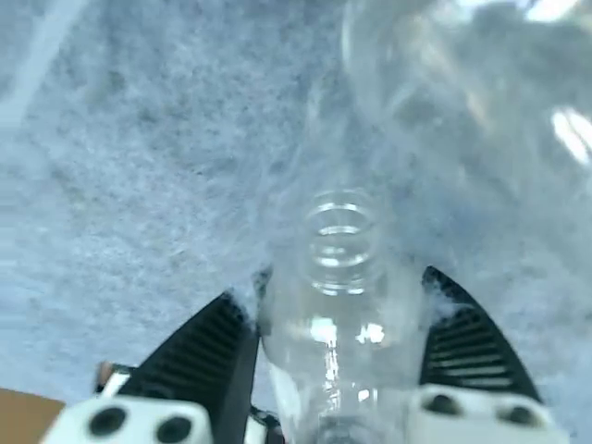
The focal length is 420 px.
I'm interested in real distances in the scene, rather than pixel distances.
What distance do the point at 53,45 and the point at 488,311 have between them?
0.149 m

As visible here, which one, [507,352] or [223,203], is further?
[223,203]

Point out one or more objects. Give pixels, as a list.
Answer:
- clear bottle (342,267)

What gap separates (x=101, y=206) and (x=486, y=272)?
0.129 meters

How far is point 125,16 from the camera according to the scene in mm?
97

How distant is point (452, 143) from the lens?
99 mm

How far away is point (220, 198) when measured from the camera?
131mm

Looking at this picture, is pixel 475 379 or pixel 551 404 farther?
pixel 551 404

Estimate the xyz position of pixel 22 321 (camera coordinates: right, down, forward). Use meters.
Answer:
(-0.153, 0.056, 0.235)

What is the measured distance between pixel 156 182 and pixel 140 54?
4.2cm

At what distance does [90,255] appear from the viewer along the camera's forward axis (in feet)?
0.562

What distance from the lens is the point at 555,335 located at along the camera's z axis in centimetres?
13.8

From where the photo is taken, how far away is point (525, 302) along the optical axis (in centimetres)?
13.0

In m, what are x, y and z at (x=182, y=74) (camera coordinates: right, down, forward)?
(-0.028, -0.036, 0.104)

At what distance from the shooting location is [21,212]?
0.162 metres

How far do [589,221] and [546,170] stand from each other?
0.067ft

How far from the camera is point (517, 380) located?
0.266 ft
